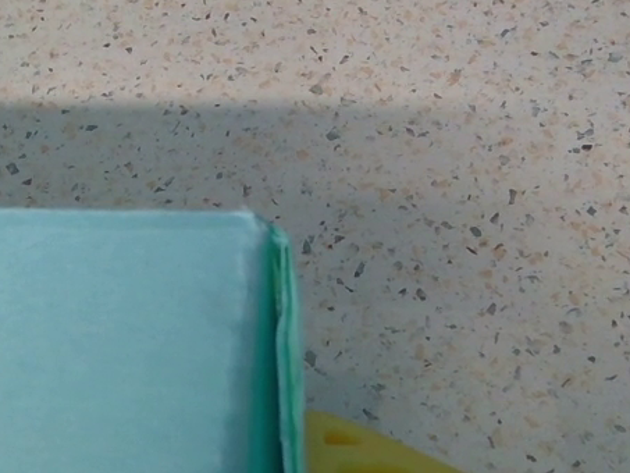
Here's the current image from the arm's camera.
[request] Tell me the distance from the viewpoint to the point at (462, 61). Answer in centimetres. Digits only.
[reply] 17.6
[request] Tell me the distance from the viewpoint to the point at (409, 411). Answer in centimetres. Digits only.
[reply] 14.2
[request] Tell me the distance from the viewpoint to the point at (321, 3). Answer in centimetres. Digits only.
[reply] 18.5
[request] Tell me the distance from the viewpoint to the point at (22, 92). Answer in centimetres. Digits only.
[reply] 17.6
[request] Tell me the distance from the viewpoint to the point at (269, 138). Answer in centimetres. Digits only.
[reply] 16.8
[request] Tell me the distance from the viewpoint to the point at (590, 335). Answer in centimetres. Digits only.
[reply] 14.8
